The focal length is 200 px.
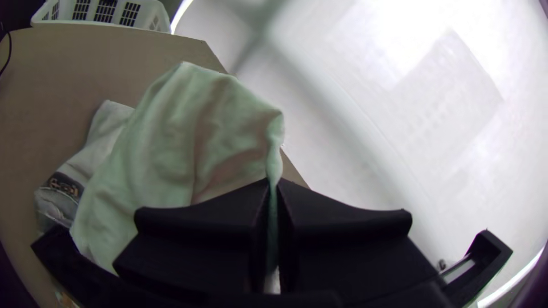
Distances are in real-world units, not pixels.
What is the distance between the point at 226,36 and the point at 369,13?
19.26 inches

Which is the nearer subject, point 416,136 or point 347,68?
point 416,136

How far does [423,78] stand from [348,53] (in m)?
0.19

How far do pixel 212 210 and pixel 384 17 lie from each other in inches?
20.09

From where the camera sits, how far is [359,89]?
0.42m

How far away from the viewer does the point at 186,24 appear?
78.8 centimetres

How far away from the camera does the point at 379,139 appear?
16.11 inches

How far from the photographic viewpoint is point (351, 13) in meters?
0.40

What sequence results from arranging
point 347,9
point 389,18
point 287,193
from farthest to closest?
point 347,9 → point 389,18 → point 287,193

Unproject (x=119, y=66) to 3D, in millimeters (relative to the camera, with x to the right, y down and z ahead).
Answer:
(-324, -135, 298)

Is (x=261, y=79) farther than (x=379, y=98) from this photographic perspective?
Yes

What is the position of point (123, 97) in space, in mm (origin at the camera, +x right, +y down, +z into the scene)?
(-269, -60, 268)

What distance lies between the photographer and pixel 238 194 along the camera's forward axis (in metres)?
0.07

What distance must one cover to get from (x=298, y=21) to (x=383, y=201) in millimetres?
528

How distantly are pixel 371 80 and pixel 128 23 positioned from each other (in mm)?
1017

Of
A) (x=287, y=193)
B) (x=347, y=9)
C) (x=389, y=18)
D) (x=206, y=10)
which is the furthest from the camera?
(x=206, y=10)

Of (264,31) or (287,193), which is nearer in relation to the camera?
(287,193)

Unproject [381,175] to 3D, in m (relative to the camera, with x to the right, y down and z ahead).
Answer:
(0.253, 0.106, 0.410)

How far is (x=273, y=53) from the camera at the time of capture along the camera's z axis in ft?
1.79

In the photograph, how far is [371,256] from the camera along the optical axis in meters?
0.03

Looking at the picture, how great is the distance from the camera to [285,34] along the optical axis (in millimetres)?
516

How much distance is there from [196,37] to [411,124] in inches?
33.68

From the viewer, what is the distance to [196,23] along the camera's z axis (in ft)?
2.44
